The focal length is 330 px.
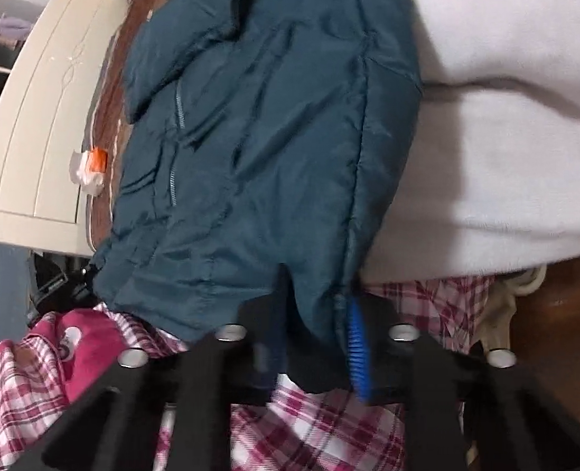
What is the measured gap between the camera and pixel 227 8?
0.226 metres

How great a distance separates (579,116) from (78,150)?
139.0 cm

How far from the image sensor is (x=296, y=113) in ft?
0.433

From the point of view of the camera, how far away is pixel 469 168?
13.4 cm

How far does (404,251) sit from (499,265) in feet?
0.163

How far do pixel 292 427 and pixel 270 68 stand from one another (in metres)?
0.188

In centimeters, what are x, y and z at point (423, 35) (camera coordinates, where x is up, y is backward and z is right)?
(9.8, -12.8, 6.6)

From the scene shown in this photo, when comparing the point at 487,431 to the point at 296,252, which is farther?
the point at 296,252

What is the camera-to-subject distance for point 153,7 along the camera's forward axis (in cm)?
84.7

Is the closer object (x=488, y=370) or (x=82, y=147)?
(x=488, y=370)

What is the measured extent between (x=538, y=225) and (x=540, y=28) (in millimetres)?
96

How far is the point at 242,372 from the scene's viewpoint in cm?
7.7

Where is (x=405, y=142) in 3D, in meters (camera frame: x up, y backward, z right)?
(0.034, -0.111, 0.043)

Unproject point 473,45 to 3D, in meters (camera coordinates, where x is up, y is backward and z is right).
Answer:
(0.087, -0.114, 0.085)

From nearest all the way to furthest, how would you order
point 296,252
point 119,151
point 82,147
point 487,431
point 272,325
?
point 487,431
point 272,325
point 296,252
point 119,151
point 82,147

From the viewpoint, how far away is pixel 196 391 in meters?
0.064

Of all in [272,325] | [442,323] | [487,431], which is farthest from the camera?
[442,323]

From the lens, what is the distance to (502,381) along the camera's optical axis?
0.058 metres

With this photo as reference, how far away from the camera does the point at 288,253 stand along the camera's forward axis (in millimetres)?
119

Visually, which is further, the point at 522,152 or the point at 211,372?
the point at 522,152

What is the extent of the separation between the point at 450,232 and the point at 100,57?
1.531 meters

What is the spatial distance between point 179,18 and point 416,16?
0.909ft

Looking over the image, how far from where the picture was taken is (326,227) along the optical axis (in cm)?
10.6
